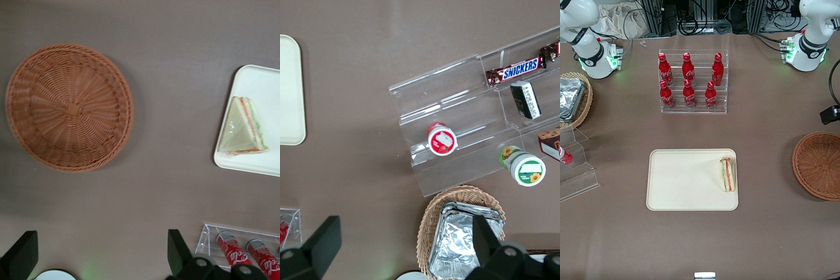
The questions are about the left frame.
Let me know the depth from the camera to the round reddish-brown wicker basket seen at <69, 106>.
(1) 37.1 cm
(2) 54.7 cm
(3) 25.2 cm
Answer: (2)
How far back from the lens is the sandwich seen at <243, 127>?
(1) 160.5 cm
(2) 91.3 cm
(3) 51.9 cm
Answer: (3)
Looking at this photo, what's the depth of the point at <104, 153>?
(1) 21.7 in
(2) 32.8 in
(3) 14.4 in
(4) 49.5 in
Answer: (1)
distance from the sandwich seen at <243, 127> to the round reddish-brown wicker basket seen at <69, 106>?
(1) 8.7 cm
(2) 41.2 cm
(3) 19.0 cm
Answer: (2)
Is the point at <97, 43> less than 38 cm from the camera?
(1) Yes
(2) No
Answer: (2)
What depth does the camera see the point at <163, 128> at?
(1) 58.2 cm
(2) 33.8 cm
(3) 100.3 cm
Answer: (1)
